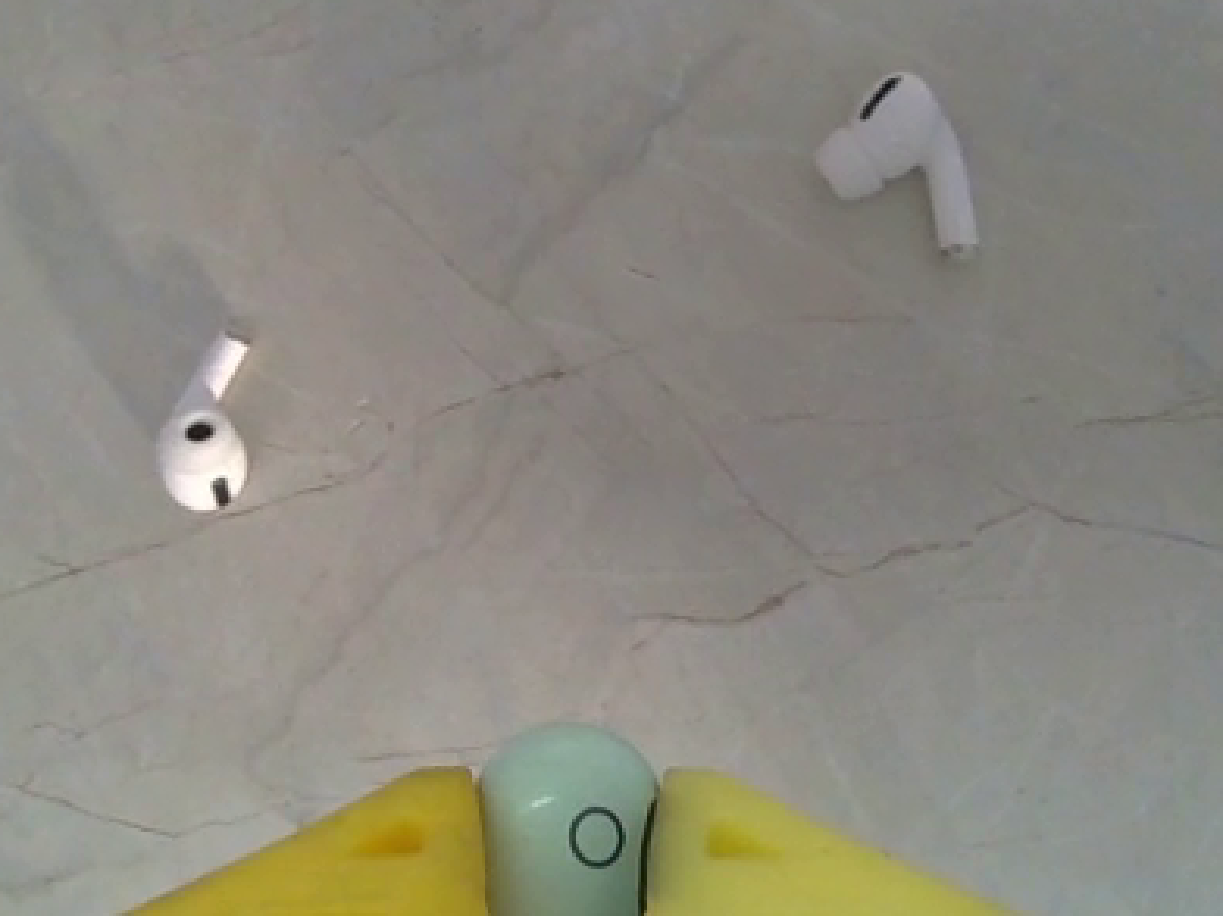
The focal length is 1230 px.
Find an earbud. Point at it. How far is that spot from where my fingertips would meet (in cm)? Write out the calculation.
Where the fingertips would meet: pixel (565, 846), depth ≈ 9.3 cm
Earbud: pixel (902, 132), depth ≈ 20.4 cm
Forward = object depth - fingertip depth = 20.4 - 9.3 = 11.1 cm
Right of the fingertips ≈ 5.8 cm
Down from the fingertips ≈ -7.7 cm
Straight-line distance = sqrt(forward^2 + right^2 + down^2) = sqrt(11.1^2 + 5.8^2 + (-7.7)^2) = 14.7 cm
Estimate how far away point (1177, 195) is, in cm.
20.7
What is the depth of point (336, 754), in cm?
21.4
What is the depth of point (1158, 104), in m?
0.210
